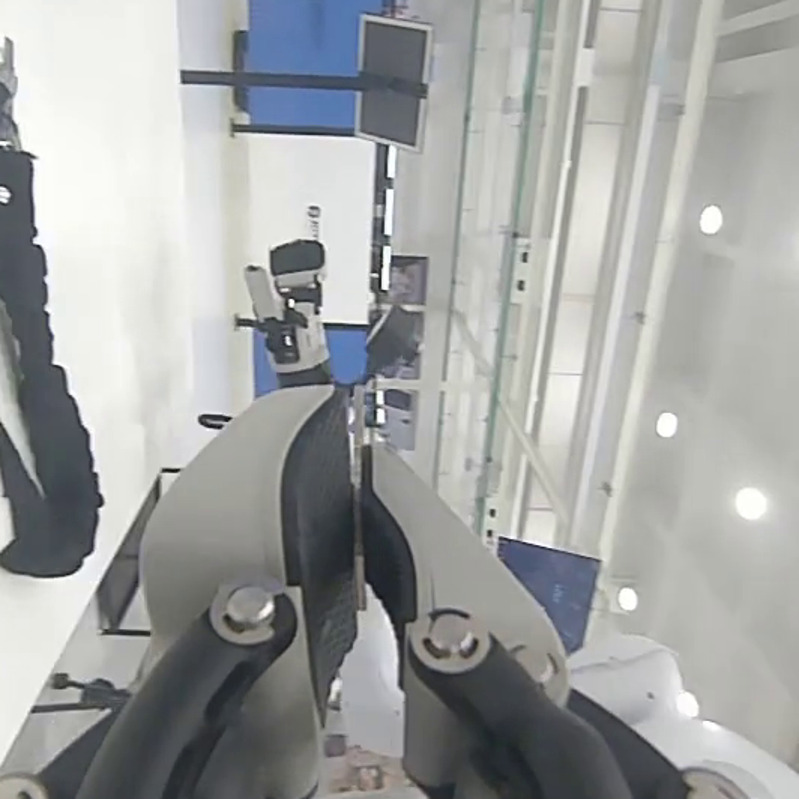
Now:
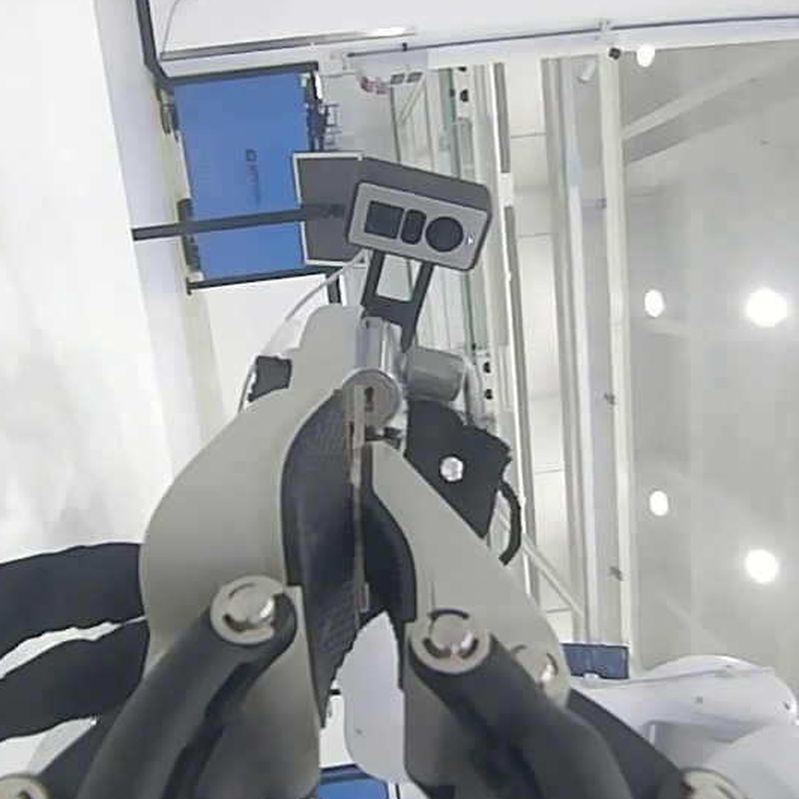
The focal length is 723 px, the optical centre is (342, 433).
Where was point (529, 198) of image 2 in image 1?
[606, 82]
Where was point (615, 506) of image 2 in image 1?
[620, 425]
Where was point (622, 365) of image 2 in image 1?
[661, 284]
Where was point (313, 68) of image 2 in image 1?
out of view
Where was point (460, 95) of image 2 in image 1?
out of view
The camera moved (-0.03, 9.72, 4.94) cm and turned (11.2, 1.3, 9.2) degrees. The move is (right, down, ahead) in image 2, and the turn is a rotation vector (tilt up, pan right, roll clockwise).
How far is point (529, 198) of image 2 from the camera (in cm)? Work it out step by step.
In image 1: (606, 82)
Lens distortion: small
With the camera's turn undone = (606, 82) rotated by (-11.2, -1.3, -9.2) degrees = (525, 212)
Shift in y = 212 − 198 = 14 px
Pixels from centre = 212 − 433 = -221 px
Depth = (focal length × move down − pixels from centre × move ahead) ÷ shift = (723 × 9.72 − (-221) × 4.94) ÷ 14 = (7027.56 − (-1091.74)) ÷ 14 = 8119.3 ÷ 14 = 580.0 cm
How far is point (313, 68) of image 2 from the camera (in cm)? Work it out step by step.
In image 1: out of view, so can't triangulate
Estimated depth ≈ 451.1 cm
